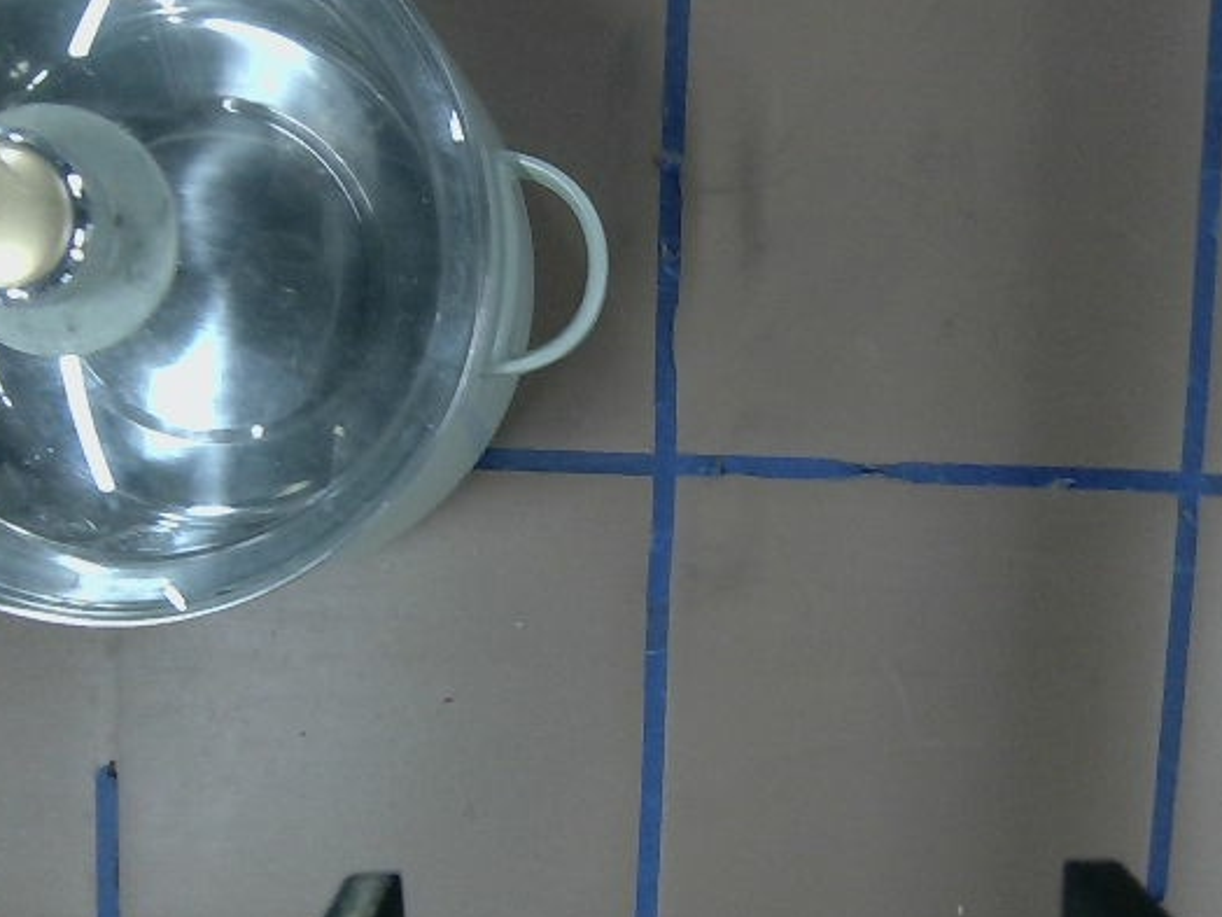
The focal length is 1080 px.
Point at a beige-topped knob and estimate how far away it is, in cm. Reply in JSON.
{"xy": [1, 213], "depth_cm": 27.6}
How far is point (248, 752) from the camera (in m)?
0.488
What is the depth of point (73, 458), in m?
0.415
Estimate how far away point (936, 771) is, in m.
0.494
